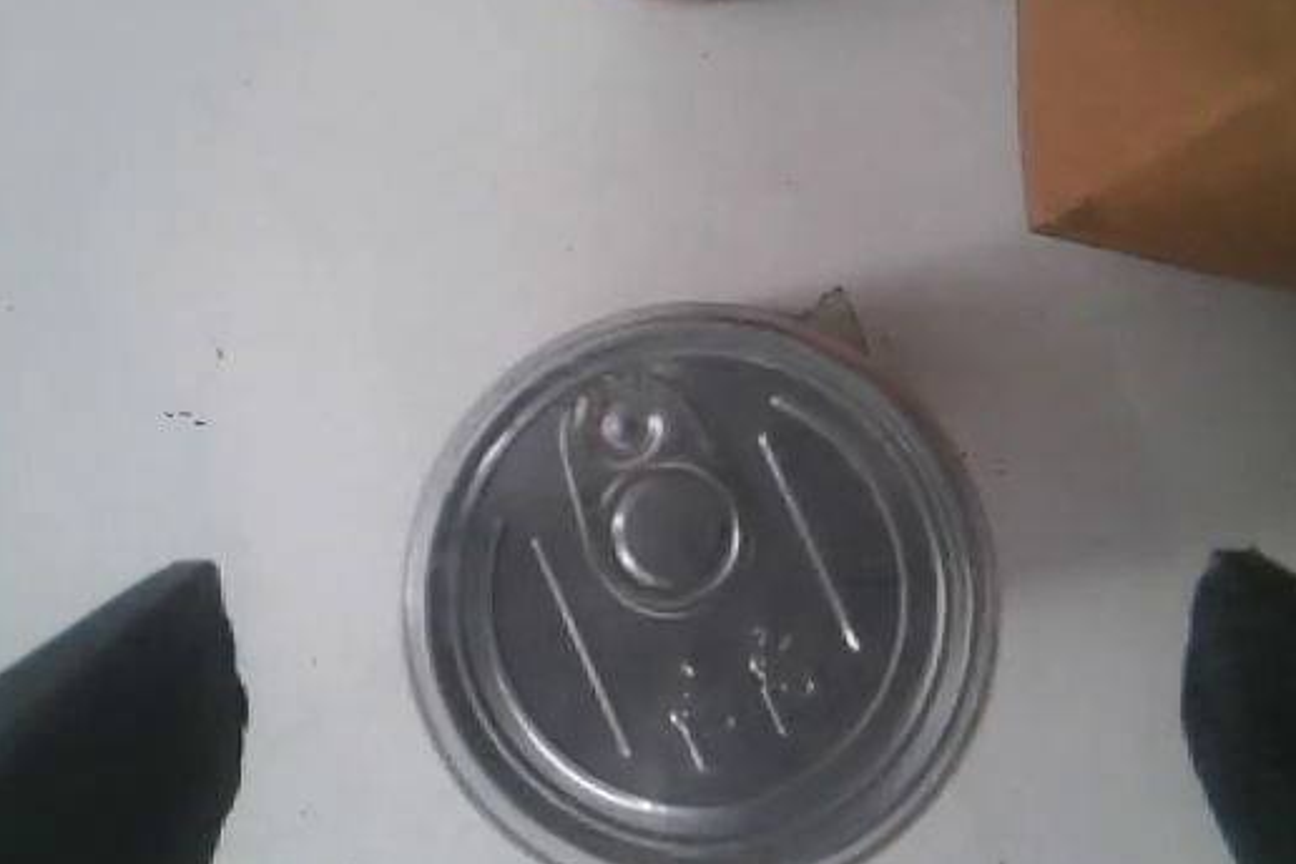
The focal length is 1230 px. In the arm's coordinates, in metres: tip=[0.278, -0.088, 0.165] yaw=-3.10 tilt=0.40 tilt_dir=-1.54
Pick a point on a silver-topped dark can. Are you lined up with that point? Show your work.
Silver-topped dark can: pixel (699, 606)
Where the gripper would land: (706, 583)
Gap right in the image ≈ -0.001 m
Gap up in the image ≈ -0.003 m
Image right, in the arm's axes = (cos(yaw), sin(yaw)) = (cos(-3.10), sin(-3.10)) = (-0.999, -0.042)
Image up, in the arm's axes = (-sin(yaw), cos(yaw)) = (0.042, -0.999)
Move = gap right * image right + gap up * image up = -0.001 * (-0.999, -0.042) + (-0.003) * (0.042, -0.999) = (0.001, 0.003) m
Goal = tip + move = (0.278, -0.088) + (0.001, 0.003) = (0.279, -0.085) m
Length of the move = sqrt(0.001^2 + 0.003^2) = 0.003 m
Lined up (within 0.02 m)? 0.003 < 0.02, so yes
